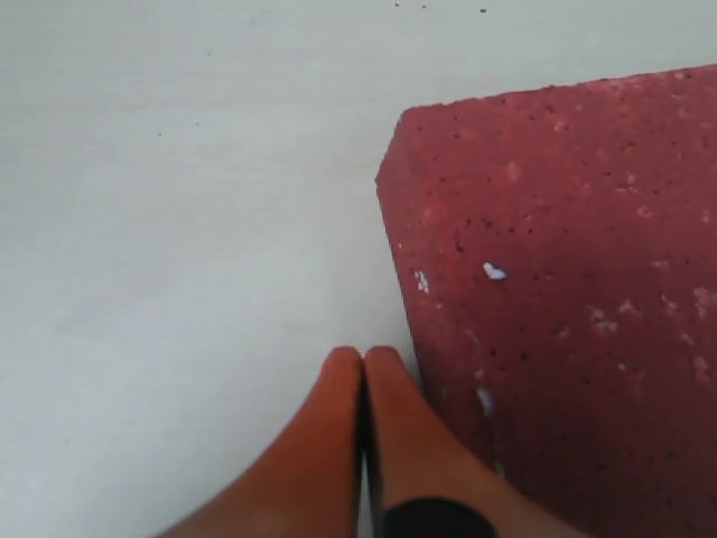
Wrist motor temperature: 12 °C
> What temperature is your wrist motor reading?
My wrist motor is reading 12 °C.
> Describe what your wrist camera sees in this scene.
A dark red, brick-like block with pale chips and specks rests on a pale, mostly plain surface with a few small dark specks. Two orange gripper fingers reach in from the bottom of the view, with their tips close together near the block's left edge.
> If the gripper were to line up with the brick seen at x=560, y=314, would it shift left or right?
It's right for the brick seen at x=560, y=314.
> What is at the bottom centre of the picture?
Your orange gripper fingers
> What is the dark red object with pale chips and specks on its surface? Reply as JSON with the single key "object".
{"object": "brick or block"}
